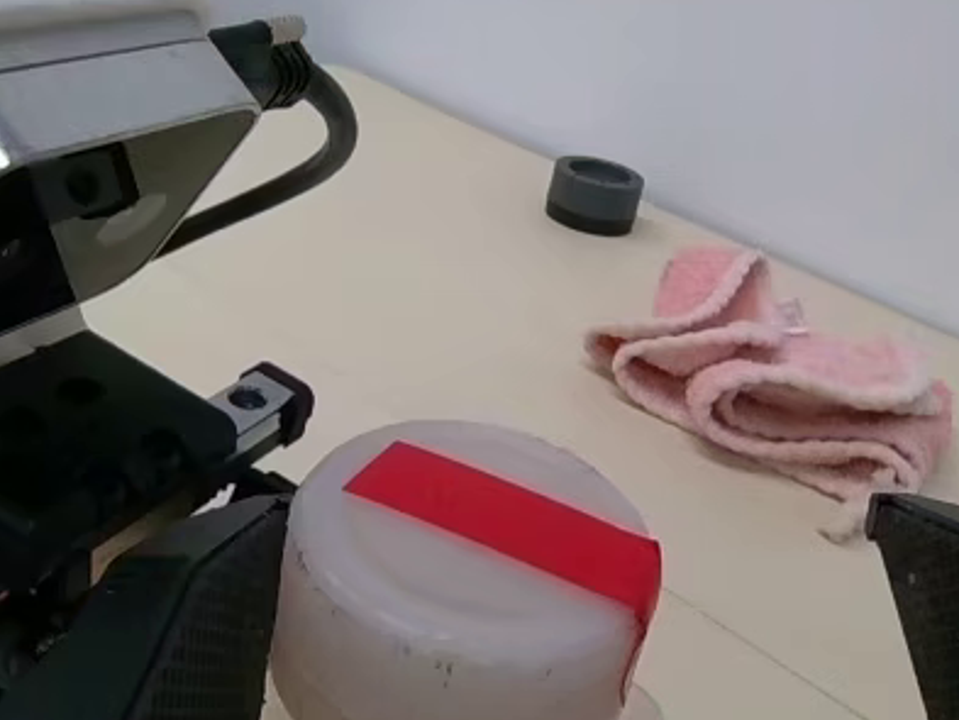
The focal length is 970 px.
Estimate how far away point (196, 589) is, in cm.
7.5
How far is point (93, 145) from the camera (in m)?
0.094
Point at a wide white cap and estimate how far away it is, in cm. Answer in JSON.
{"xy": [457, 677], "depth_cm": 9.2}
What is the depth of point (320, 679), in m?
0.097
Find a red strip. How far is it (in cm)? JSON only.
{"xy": [494, 513], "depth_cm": 10.8}
